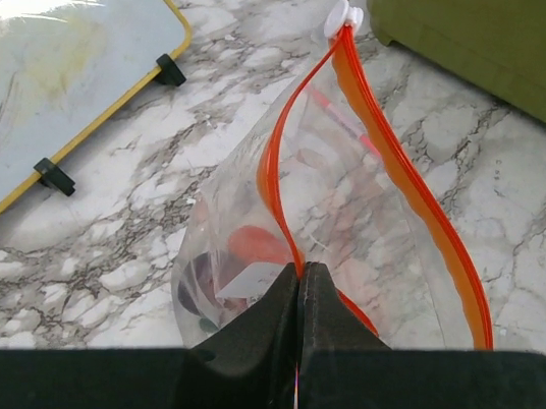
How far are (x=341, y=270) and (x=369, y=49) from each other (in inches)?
10.31

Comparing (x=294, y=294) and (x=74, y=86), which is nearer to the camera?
(x=294, y=294)

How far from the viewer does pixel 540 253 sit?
0.367m

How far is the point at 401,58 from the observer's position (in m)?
0.478

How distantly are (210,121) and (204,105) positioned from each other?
2.2cm

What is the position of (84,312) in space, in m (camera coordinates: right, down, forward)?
(-0.148, 0.086, 0.365)

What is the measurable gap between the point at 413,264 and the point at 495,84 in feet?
0.664

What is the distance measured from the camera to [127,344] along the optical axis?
1.156 ft

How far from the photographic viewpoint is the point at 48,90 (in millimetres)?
398

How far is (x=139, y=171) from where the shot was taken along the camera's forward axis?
424mm

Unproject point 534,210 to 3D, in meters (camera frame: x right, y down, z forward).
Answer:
(0.245, 0.005, 0.387)

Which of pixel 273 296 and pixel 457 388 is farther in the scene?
pixel 273 296

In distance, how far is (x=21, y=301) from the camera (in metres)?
0.372

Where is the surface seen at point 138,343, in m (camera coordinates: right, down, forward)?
(-0.103, 0.108, 0.352)

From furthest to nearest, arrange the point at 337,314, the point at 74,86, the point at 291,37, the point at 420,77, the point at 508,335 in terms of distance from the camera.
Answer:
the point at 291,37 > the point at 420,77 > the point at 74,86 > the point at 508,335 > the point at 337,314

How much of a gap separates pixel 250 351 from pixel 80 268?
345 millimetres

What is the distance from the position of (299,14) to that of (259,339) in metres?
0.497

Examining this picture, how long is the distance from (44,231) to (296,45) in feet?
1.021

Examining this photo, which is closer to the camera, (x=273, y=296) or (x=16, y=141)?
(x=273, y=296)

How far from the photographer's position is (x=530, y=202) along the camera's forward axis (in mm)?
391

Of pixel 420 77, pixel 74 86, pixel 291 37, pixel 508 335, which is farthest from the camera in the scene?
pixel 291 37

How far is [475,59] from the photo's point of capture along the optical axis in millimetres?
410

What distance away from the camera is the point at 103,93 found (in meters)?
0.419
